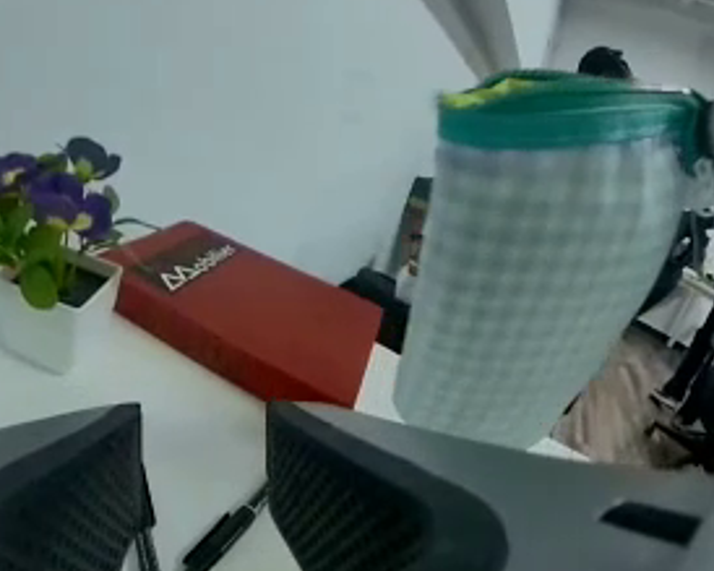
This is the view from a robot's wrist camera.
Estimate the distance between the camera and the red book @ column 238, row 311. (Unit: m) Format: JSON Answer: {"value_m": 0.329}
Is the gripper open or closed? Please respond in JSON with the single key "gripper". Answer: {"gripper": "open"}
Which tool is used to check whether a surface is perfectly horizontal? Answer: A spirit level
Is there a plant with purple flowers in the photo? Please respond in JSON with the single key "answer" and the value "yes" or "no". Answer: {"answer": "yes"}
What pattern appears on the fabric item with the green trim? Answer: A checked pattern
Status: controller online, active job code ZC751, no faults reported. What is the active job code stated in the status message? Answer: ZC751
